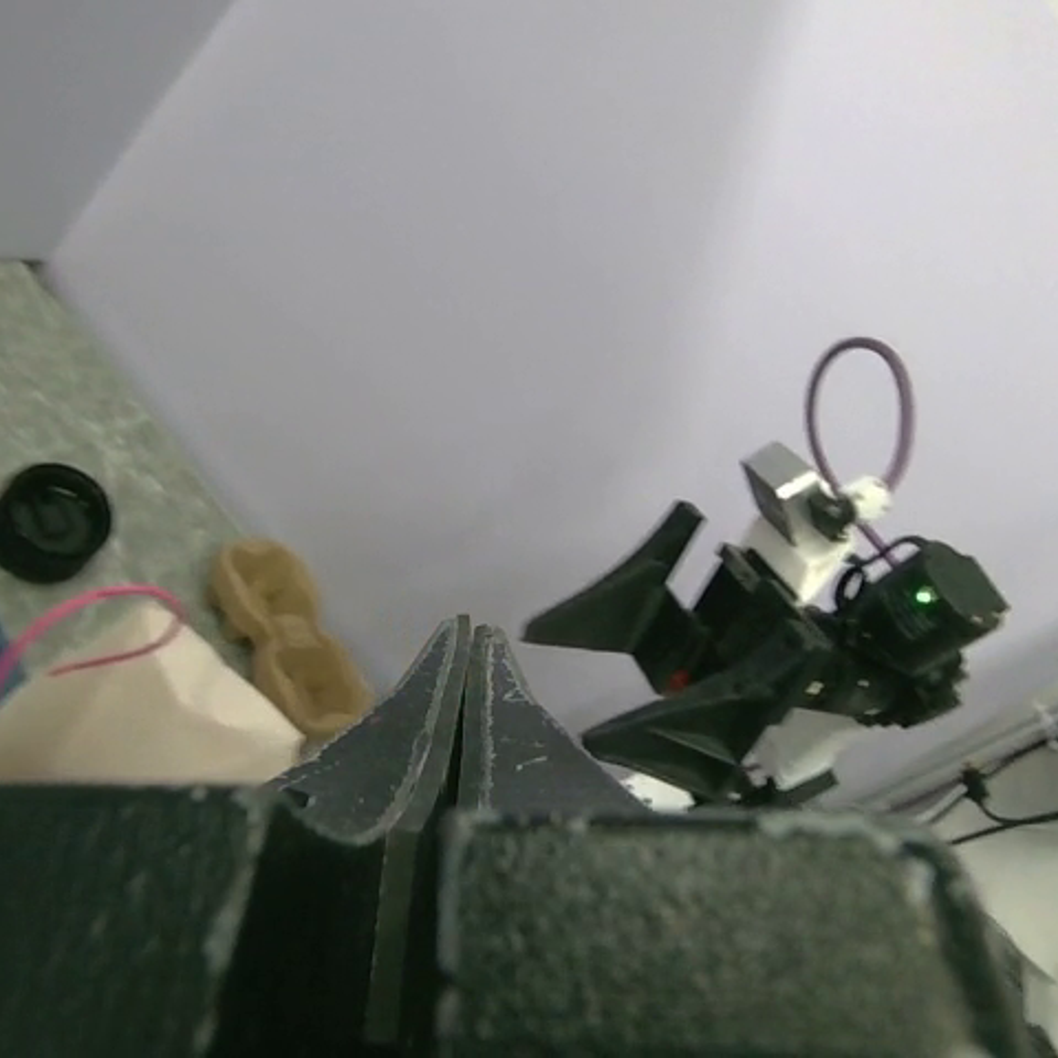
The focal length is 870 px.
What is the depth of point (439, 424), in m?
0.895
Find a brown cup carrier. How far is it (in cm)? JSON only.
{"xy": [263, 594], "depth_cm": 89.3}
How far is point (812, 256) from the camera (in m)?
0.747
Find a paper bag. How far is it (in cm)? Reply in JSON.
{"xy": [170, 715], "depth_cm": 47.7}
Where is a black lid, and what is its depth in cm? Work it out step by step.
Position in the image: (49, 523)
Endpoints: (13, 574), (82, 475)
Apparent size = sqrt((82 - 13)^2 + (574 - 475)^2) = 121 px
Real size: about 10.0 cm
Distance = focal length * real size / apparent size = 870 * 10.0 / 121 = 71.9 cm
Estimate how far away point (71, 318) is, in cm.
95.7
